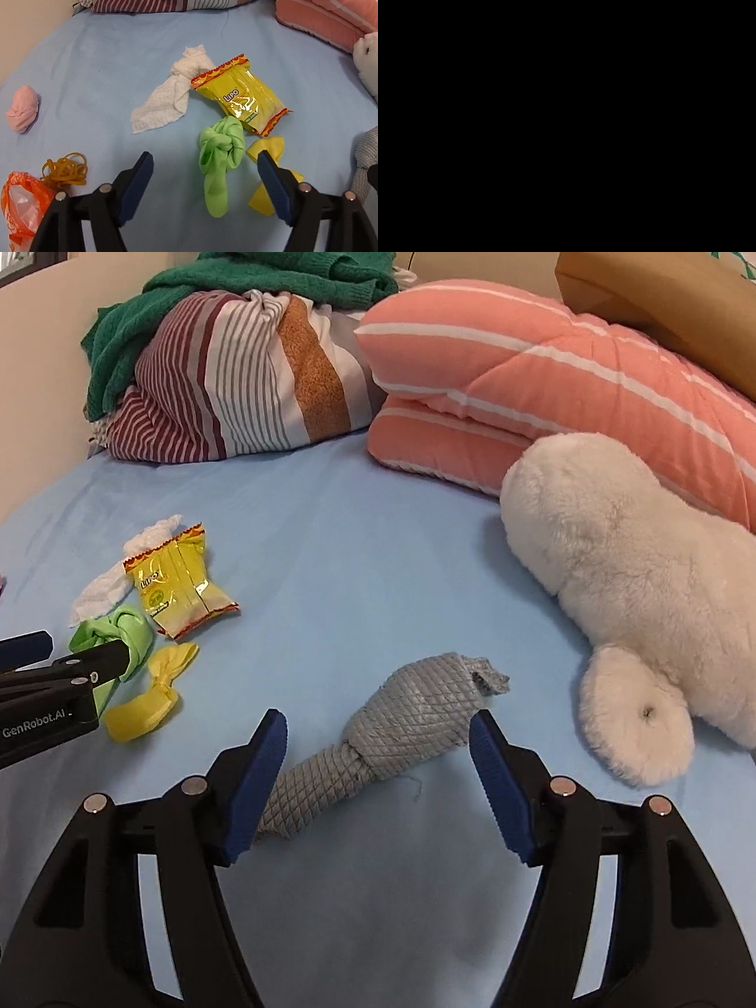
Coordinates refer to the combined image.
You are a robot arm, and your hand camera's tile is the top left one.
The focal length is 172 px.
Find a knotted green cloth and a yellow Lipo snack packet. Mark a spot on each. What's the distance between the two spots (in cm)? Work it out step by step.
Knotted green cloth: at (222, 148), depth ≈ 12.3 cm
Yellow Lipo snack packet: at (242, 98), depth ≈ 14.9 cm
Difference across the image ≈ 4.4 cm
Depth difference = 14.9 − 12.3 = 2.6 cm
Straight-line distance = √(difference across the image² + depth difference²) = √(4.4² + 2.6²) = 5.1 cm
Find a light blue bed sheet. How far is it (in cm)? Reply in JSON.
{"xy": [120, 54], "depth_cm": 22.3}
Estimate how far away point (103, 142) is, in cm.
14.6
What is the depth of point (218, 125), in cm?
13.4
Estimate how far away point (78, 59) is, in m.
0.223
